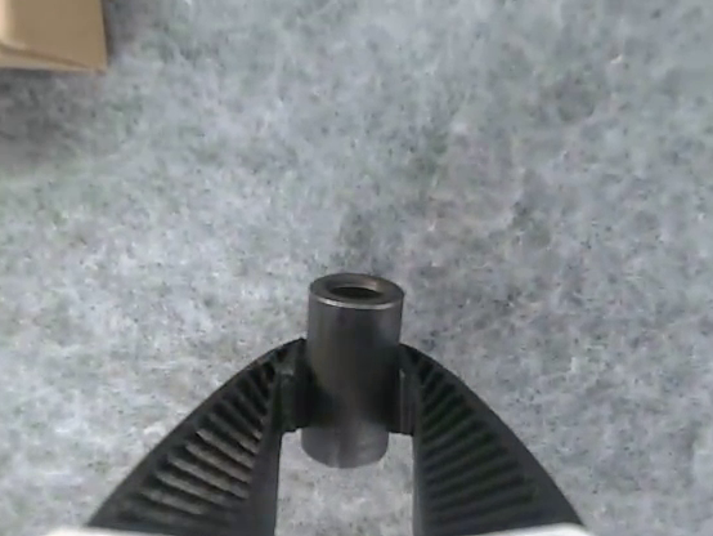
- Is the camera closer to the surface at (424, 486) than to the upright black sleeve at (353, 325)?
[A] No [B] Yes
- B
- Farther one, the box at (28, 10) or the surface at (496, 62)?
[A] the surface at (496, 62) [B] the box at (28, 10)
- A
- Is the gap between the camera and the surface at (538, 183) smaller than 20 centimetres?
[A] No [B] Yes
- B
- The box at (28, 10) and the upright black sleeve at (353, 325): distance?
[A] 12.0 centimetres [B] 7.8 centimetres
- B
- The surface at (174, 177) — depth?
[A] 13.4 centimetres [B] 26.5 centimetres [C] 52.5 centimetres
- A
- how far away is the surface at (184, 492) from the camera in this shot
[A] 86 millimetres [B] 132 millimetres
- A
